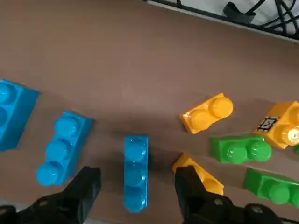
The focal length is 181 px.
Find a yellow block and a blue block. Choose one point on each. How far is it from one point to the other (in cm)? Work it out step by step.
Yellow block: pixel (208, 113), depth ≈ 22.5 cm
Blue block: pixel (136, 174), depth ≈ 21.6 cm
Offset across the image ≈ 11.5 cm
Depth offset = 22.5 − 21.6 = 0.9 cm
Straight-line distance = √(offset across the image² + depth offset²) = √(11.5² + 0.9²) = 11.5 cm
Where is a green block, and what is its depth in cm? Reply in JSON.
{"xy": [240, 150], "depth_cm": 22.5}
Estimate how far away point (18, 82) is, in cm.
27.2
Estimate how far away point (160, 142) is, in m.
0.277
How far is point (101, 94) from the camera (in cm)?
27.6
